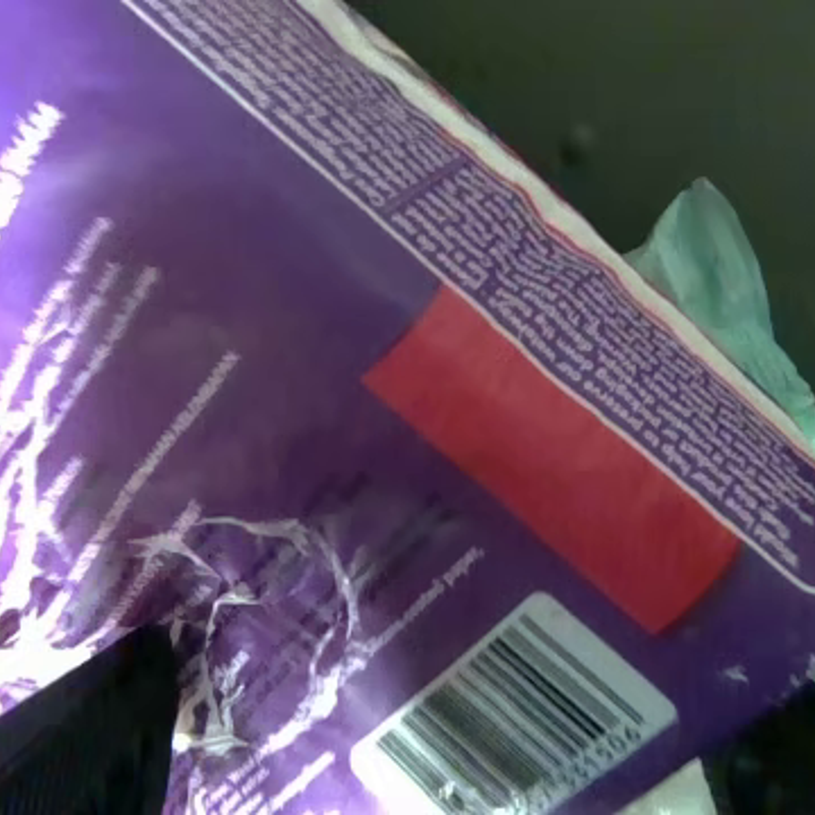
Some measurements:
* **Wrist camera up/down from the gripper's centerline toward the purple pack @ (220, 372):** Up.
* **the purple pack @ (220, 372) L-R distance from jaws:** 0.8 inches to the left.
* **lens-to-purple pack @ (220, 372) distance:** 2.9 inches.
